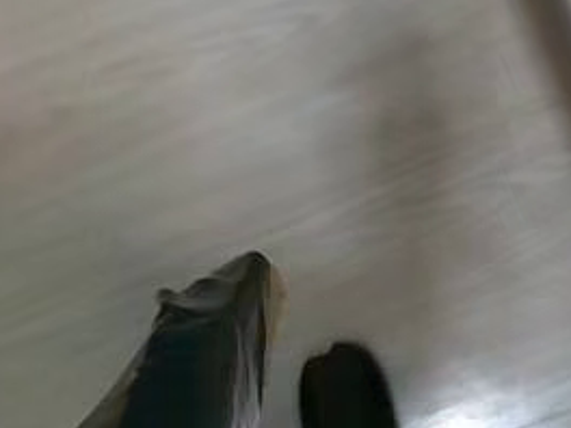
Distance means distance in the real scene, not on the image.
From the spot at <308, 191>, how far is the spot at <314, 398>?
153 mm

The spot at <509, 94> to the spot at <431, 426>, how far?
251 mm

How far from the camera would you say the spot at <509, 94> is?
646 mm

Could you tell me how far apart the spot at <468, 219> and the spot at <407, 70> really are?
122 mm

